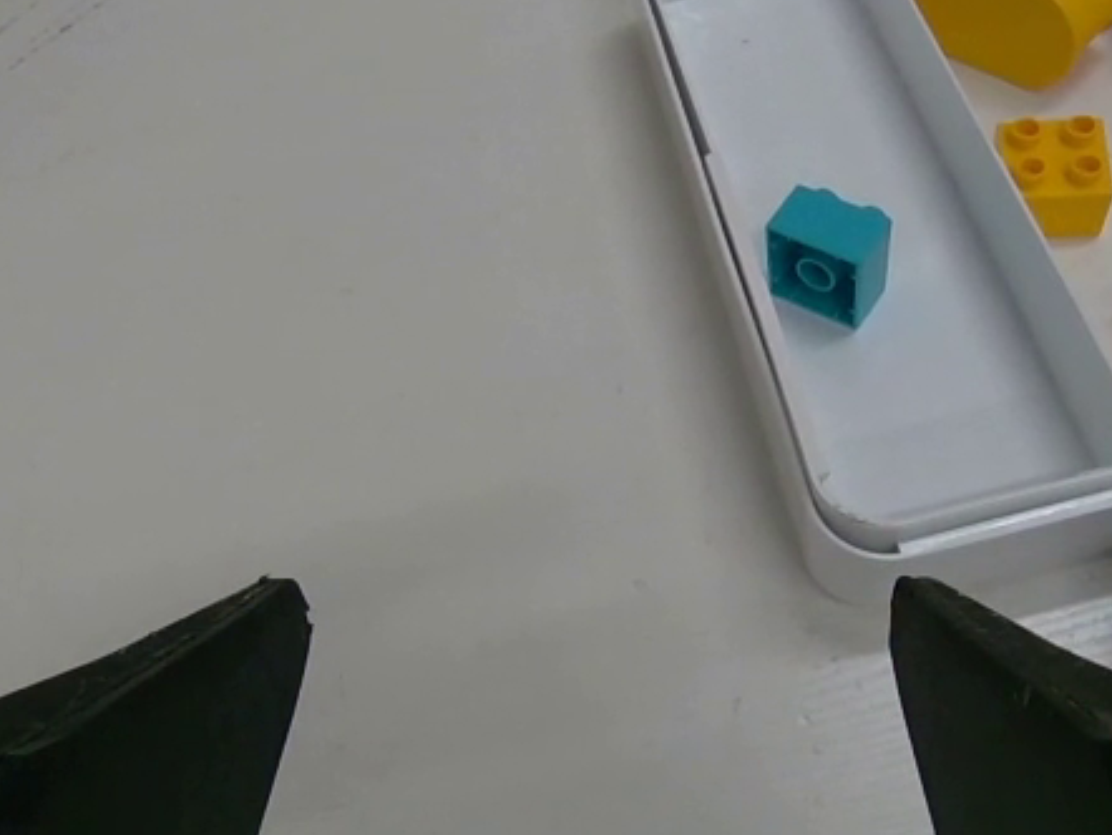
### Which side of the big yellow lego at (1060, 164) would you tap to send it away from the middle of the picture, right or left?
left

### If the picture stays fixed, which way must the frame move to put the white tray at (987, 433) in the centre, left or right?
right

### Would pulling the white tray at (987, 433) to the left bring it closer to the centre of the photo?
yes

